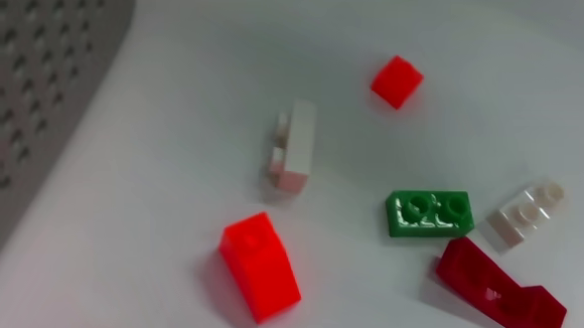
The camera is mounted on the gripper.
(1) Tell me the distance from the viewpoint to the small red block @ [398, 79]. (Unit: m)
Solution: Its depth is about 0.258 m.
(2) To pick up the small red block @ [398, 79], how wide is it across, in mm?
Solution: About 16 mm.
